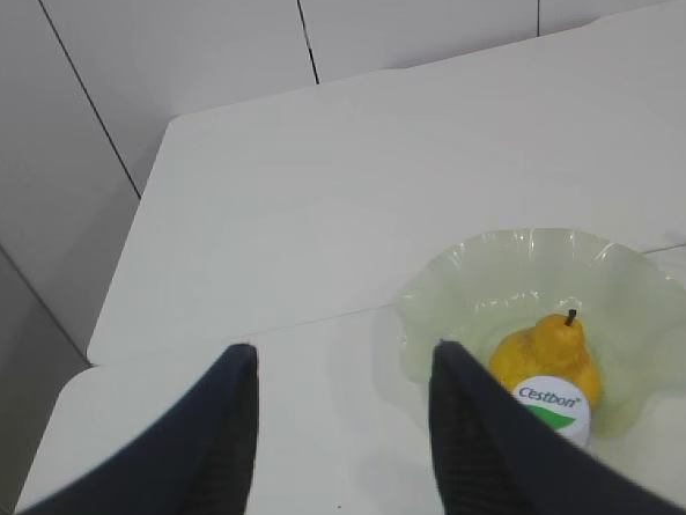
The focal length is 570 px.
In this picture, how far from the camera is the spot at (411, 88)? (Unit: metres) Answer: Approx. 0.941 m
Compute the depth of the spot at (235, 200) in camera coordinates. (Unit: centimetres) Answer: Approx. 77.3 cm
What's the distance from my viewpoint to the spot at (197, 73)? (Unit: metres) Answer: Approx. 0.994 m
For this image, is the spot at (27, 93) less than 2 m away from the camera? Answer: Yes
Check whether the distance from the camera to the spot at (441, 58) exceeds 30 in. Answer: Yes
